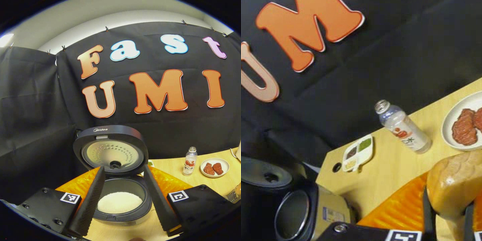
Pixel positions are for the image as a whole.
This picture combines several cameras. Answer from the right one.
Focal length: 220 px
- Has the little dish at pixel (358, 152) got more than 0.5 metres of space between it and the camera? Answer yes or no.
- yes
- what depth is the rice cooker at pixel (304, 215) at
Answer in meters. Reply in plain English.
- Relative to the camera, the rice cooker at pixel (304, 215) sits at a depth of 0.452 metres.
- Could you estimate how much farther the surface at (272, 141) is from the camera than the wooden spoon at pixel (460, 180), in meters? Reply in plain English.
- Along the depth axis, the surface at (272, 141) lies beyond the wooden spoon at pixel (460, 180) by 1.181 metres.
- Find the distance between the small bottle at pixel (403, 127) and the little dish at pixel (358, 152). Answer in meters. Reply in plain English.
- From the small bottle at pixel (403, 127) to the little dish at pixel (358, 152) it is 0.335 metres.
- Estimate how far from the lens the surface at (359, 104) is. Answer in meters. Reply in plain English.
- Judging by eye, the surface at (359, 104) is 0.857 metres from the camera.
